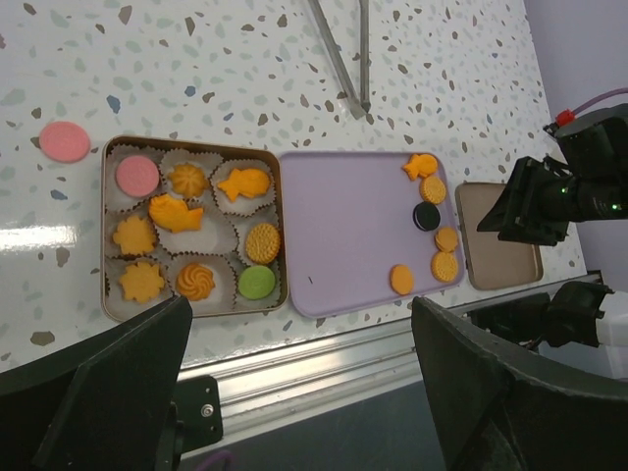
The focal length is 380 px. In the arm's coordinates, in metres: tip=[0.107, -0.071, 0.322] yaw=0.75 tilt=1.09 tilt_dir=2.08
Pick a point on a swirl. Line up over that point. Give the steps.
Swirl: at (194, 280)
Where the gripper would land: (187, 309)
Offset right in the image ≈ 0.004 m
Offset up in the image ≈ 0.032 m
Image right, in the arm's axes = (cos(yaw), sin(yaw)) = (cos(0.75), sin(0.75)) = (0.732, 0.682)
Image up, in the arm's axes = (-sin(yaw), cos(yaw)) = (-0.682, 0.732)
Move = offset right × image right + offset up × image up = 0.004 × (0.732, 0.682) + 0.032 × (-0.682, 0.732) = (-0.019, 0.026) m
New position = tip + move = (0.107, -0.071) + (-0.019, 0.026) = (0.088, -0.045) m
Distance to move = √((-0.019)² + 0.026²) = 0.032 m
Lined up to begin with (within 0.02 m)? 0.032 ≥ 0.02, so no
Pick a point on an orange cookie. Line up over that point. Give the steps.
Orange cookie: at (402, 280)
Where the gripper would land: (187, 309)
Offset right in the image ≈ 0.295 m
Offset up in the image ≈ 0.045 m
Image right, in the arm's axes = (cos(yaw), sin(yaw)) = (cos(0.75), sin(0.75)) = (0.732, 0.682)
Image up, in the arm's axes = (-sin(yaw), cos(yaw)) = (-0.682, 0.732)
Move = offset right × image right + offset up × image up = 0.295 × (0.732, 0.682) + 0.045 × (-0.682, 0.732) = (0.185, 0.234) m
New position = tip + move = (0.107, -0.071) + (0.185, 0.234) = (0.292, 0.163) m
Distance to move = √(0.185² + 0.234²) = 0.298 m
Lined up to begin with (within 0.02 m)? 0.298 ≥ 0.02, so no
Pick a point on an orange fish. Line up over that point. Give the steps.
Orange fish: at (249, 182)
Where the gripper would land: (187, 309)
Offset right in the image ≈ 0.059 m
Offset up in the image ≈ 0.151 m
Image right, in the arm's axes = (cos(yaw), sin(yaw)) = (cos(0.75), sin(0.75)) = (0.732, 0.682)
Image up, in the arm's axes = (-sin(yaw), cos(yaw)) = (-0.682, 0.732)
Move = offset right × image right + offset up × image up = 0.059 × (0.732, 0.682) + 0.151 × (-0.682, 0.732) = (-0.060, 0.151) m
New position = tip + move = (0.107, -0.071) + (-0.060, 0.151) = (0.047, 0.080) m
Distance to move = √((-0.060)² + 0.151²) = 0.162 m
Lined up to begin with (within 0.02 m)? 0.162 ≥ 0.02, so no
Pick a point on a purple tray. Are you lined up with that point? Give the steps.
Purple tray: at (349, 201)
Where the gripper would land: (187, 309)
Offset right in the image ≈ 0.210 m
Offset up in the image ≈ 0.153 m
Image right, in the arm's axes = (cos(yaw), sin(yaw)) = (cos(0.75), sin(0.75)) = (0.732, 0.682)
Image up, in the arm's axes = (-sin(yaw), cos(yaw)) = (-0.682, 0.732)
Move = offset right × image right + offset up × image up = 0.210 × (0.732, 0.682) + 0.153 × (-0.682, 0.732) = (0.049, 0.255) m
New position = tip + move = (0.107, -0.071) + (0.049, 0.255) = (0.156, 0.184) m
Distance to move = √(0.049² + 0.255²) = 0.260 m
Lined up (within 0.02 m)? 0.260 ≥ 0.02, so no
